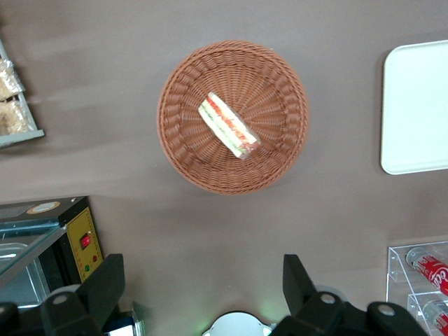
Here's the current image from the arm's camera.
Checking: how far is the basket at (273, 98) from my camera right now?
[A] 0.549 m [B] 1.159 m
A
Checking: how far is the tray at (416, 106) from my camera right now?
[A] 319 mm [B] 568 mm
B
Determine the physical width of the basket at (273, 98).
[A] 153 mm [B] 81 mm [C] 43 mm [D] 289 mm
D
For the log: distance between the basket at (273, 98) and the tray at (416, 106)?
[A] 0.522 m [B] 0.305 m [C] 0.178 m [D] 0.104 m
B
